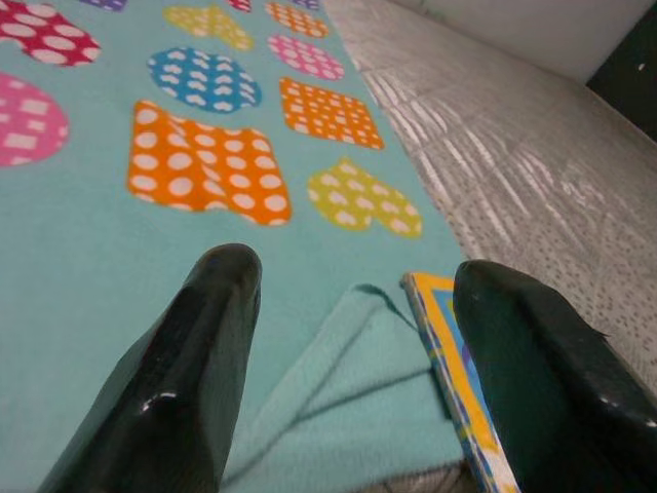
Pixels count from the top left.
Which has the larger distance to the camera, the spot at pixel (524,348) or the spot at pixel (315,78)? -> The spot at pixel (315,78)
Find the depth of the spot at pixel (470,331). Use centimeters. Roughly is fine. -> 10 centimeters
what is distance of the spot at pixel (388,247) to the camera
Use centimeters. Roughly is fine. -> 40 centimeters
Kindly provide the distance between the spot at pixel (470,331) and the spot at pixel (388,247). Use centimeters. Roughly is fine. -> 30 centimeters
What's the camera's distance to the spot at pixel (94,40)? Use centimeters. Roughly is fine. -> 45 centimeters
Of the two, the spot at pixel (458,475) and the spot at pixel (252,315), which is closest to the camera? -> The spot at pixel (252,315)
